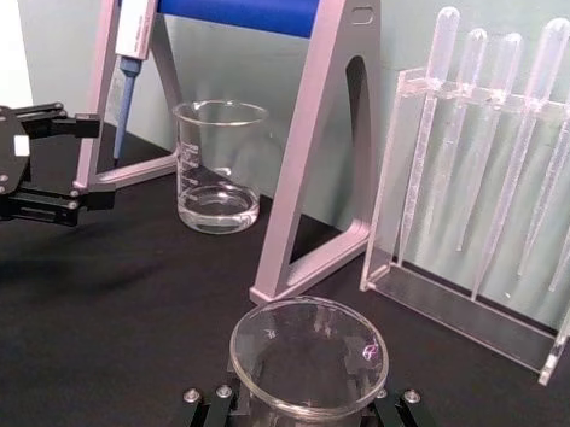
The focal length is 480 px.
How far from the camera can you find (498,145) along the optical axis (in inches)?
14.75

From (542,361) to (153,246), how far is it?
1.108ft

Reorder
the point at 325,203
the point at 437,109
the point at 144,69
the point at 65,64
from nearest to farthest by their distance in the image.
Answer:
the point at 437,109
the point at 325,203
the point at 144,69
the point at 65,64

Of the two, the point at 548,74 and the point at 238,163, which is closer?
the point at 548,74

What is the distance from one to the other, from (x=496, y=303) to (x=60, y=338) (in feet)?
1.151

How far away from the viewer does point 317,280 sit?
0.417m

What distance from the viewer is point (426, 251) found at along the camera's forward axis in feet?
1.472

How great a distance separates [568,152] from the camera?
34.8 centimetres

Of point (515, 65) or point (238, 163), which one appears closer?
point (515, 65)

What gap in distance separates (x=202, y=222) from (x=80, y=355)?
0.618ft

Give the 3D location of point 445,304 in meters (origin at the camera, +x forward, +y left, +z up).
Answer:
(0.396, -0.132, -0.075)

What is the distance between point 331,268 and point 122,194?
0.878 feet

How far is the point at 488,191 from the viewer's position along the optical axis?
15.38 inches

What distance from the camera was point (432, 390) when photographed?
0.320 metres

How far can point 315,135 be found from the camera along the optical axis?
34.5 centimetres

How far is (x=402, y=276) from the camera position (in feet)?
1.388

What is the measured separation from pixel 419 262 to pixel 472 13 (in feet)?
0.729

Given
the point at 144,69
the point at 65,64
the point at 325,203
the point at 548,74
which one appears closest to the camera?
the point at 548,74

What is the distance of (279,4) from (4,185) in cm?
23.0

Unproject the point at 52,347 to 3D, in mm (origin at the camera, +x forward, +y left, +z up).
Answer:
(325, 161, -93)

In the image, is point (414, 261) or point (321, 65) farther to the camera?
point (414, 261)

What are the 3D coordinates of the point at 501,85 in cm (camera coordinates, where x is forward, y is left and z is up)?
(31.5, -14.4, 8.5)

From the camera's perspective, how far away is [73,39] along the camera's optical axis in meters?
0.789
